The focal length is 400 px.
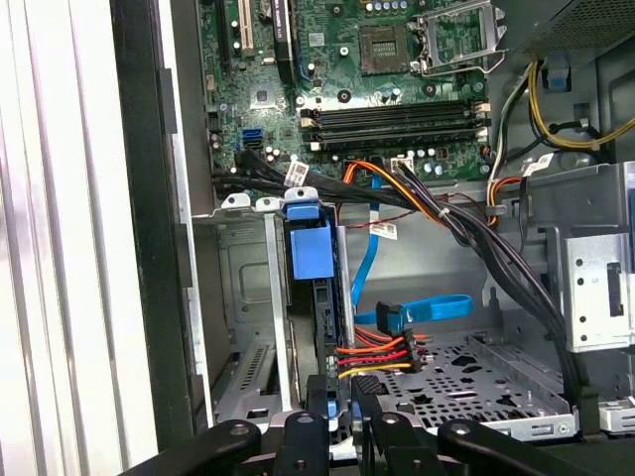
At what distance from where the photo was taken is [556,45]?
11.96 inches

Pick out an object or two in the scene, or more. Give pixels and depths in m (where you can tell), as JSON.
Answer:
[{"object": "blue data cable", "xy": [427, 310]}, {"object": "disk", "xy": [326, 317], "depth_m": 0.214}]

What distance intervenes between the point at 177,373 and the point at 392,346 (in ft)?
0.376

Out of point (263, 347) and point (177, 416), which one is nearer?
point (177, 416)

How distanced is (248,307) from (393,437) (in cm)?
27.2

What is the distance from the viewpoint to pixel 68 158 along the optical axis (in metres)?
0.361

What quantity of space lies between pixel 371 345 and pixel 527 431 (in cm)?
9.0

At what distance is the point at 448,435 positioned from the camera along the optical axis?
0.105 meters

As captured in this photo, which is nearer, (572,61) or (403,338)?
(403,338)

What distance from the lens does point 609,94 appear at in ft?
1.134

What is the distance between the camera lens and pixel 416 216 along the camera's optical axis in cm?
36.7

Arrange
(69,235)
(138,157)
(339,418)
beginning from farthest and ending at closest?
(69,235), (339,418), (138,157)

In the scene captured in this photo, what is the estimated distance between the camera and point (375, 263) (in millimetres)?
368

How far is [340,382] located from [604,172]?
0.187 m

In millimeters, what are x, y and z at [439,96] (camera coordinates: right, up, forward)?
(109, 129, 346)

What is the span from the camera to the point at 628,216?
206 mm

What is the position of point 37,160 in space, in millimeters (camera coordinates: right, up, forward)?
(-257, 76, 361)

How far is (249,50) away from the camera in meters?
0.331
